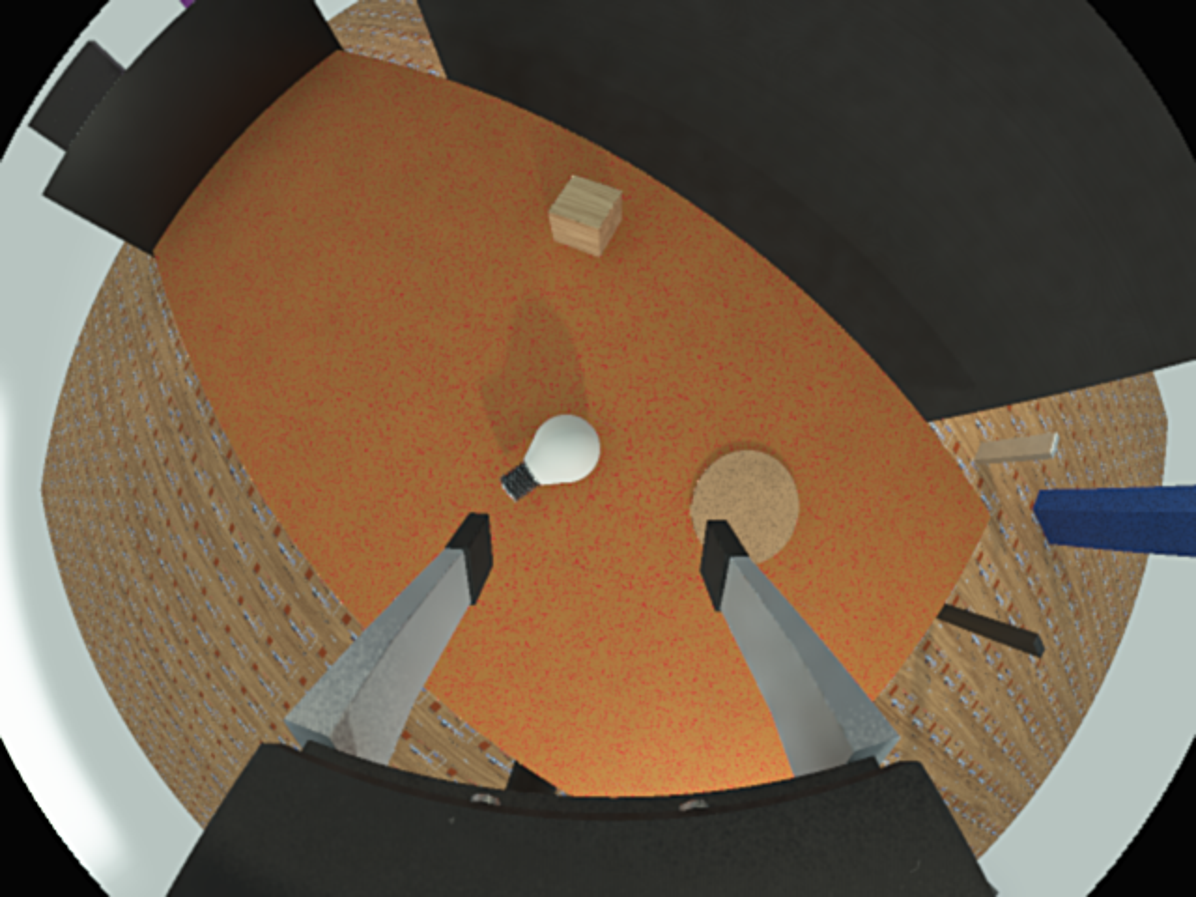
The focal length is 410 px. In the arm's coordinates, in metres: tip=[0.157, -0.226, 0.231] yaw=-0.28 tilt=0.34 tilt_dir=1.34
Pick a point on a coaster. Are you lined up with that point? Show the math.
Coaster: at (748, 501)
Spot straight below the gripper: (601, 511)
Error right in the picture ≈ 0.130 m
Error up in the picture ≈ 0.009 m
Picture right, in the arm's axes = (cos(yaw), sin(yaw)) = (cos(-0.28), sin(-0.28)) = (0.961, -0.276)
Picture up, in the arm's axes = (-sin(yaw), cos(yaw)) = (0.276, 0.961)
Move = error right * picture right + error up * picture up = 0.130 * (0.961, -0.276) + 0.009 * (0.276, 0.961) = (0.127, -0.027) m
Target = tip + move = (0.157, -0.226) + (0.127, -0.027) = (0.284, -0.253) m
Length of the move = sqrt(0.127^2 + (-0.027)^2) = 0.130 m
Lined up (within 0.02 m)? 0.130 >= 0.02, so no
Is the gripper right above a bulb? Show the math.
Bulb: at (555, 456)
Spot straight below the gripper: (601, 511)
Error right in the picture ≈ -0.034 m
Error up in the picture ≈ 0.043 m
Picture right, in the arm's axes = (cos(yaw), sin(yaw)) = (cos(-0.28), sin(-0.28)) = (0.961, -0.276)
Picture up, in the arm's axes = (-sin(yaw), cos(yaw)) = (0.276, 0.961)
Move = error right * picture right + error up * picture up = -0.034 * (0.961, -0.276) + 0.043 * (0.276, 0.961) = (-0.021, 0.051) m
Target = tip + move = (0.157, -0.226) + (-0.021, 0.051) = (0.136, -0.175) m
Length of the move = sqrt((-0.021)^2 + 0.051^2) = 0.055 m
Lined up (within 0.02 m)? 0.055 >= 0.02, so no
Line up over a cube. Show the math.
Cube: at (585, 215)
Spot straight below the gripper: (601, 511)
Error right in the picture ≈ -0.019 m
Error up in the picture ≈ 0.255 m
Picture right, in the arm's axes = (cos(yaw), sin(yaw)) = (cos(-0.28), sin(-0.28)) = (0.961, -0.276)
Picture up, in the arm's axes = (-sin(yaw), cos(yaw)) = (0.276, 0.961)
Move = error right * picture right + error up * picture up = -0.019 * (0.961, -0.276) + 0.255 * (0.276, 0.961) = (0.052, 0.250) m
Target = tip + move = (0.157, -0.226) + (0.052, 0.250) = (0.209, 0.024) m
Length of the move = sqrt(0.052^2 + 0.250^2) = 0.255 m
Already lined up (within 0.02 m)? 0.255 >= 0.02, so no
